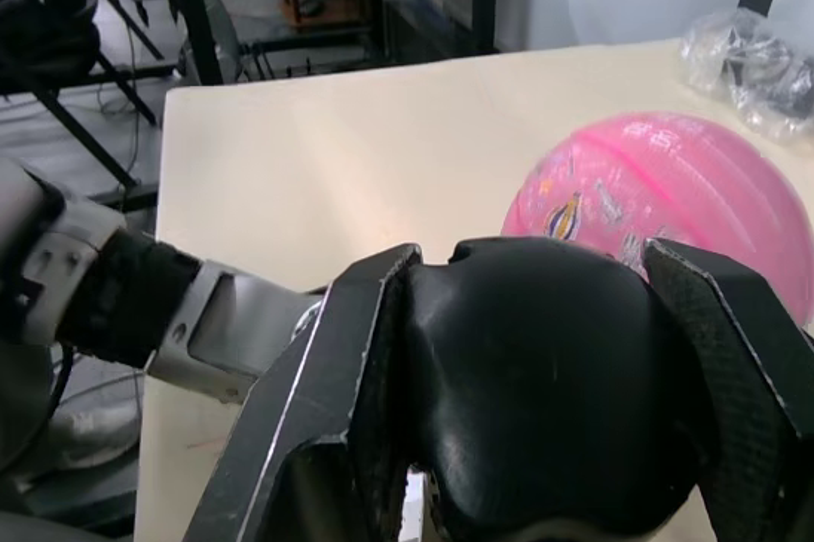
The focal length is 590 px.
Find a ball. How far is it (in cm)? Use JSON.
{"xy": [675, 207], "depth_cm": 26.3}
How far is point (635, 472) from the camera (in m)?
0.07
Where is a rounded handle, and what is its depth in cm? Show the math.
Location: (535, 407)
Opposite edges: (410, 405), (706, 392)
Size in pixels = sqrt((706 - 410)**2 + (405 - 392)**2) = 296 px
Actual size ~ 3.7 cm
Distance from the camera = focal length * actual size / size in pixels = 590 * 3.7 / 296 = 7.4 cm
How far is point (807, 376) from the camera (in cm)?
6.2
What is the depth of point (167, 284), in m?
0.27
